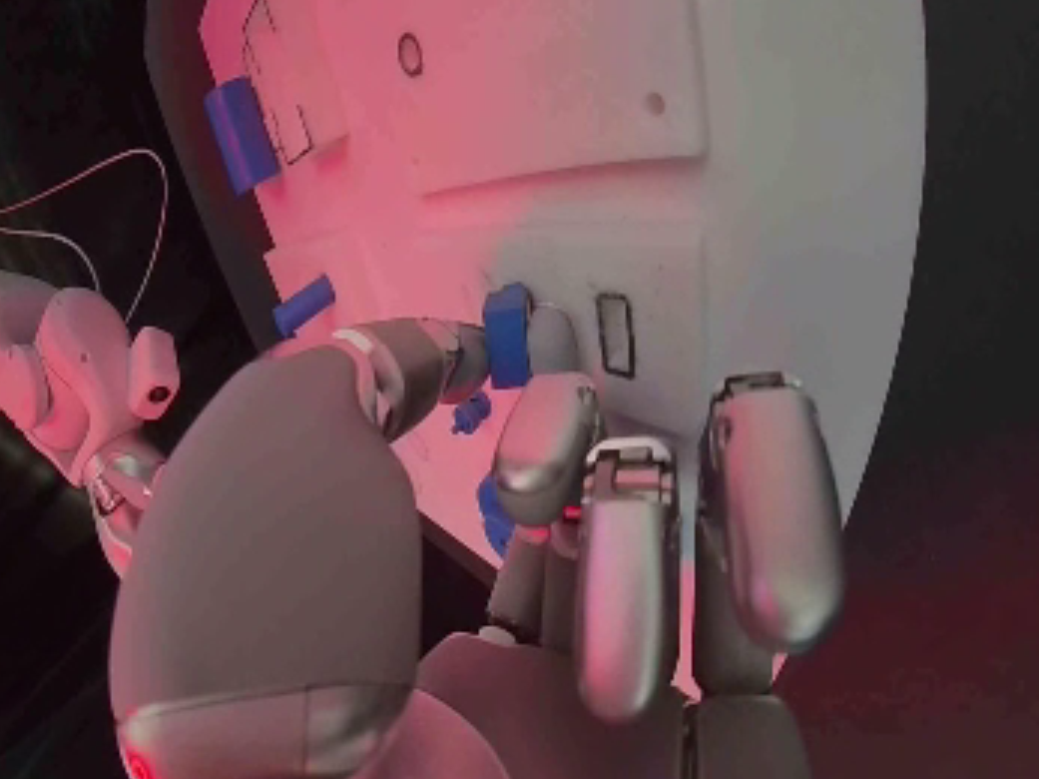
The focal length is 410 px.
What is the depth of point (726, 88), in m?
0.069
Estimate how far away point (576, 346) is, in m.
0.129
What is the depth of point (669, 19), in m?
0.066
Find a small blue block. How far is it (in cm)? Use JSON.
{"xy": [235, 112], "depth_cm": 20.2}
